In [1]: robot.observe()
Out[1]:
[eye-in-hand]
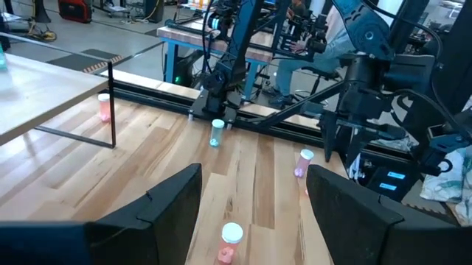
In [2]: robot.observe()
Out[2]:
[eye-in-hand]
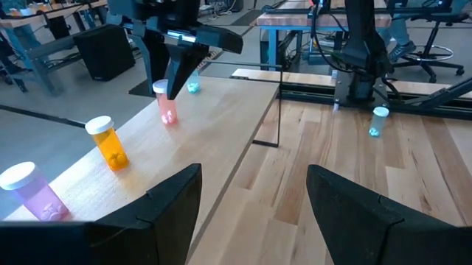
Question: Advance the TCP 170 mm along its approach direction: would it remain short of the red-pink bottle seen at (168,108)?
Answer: yes

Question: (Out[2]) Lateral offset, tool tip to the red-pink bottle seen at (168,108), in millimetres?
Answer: 109 mm to the left

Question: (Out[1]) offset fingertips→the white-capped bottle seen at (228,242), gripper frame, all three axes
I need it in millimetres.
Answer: 21 mm to the left, 174 mm down and 138 mm forward

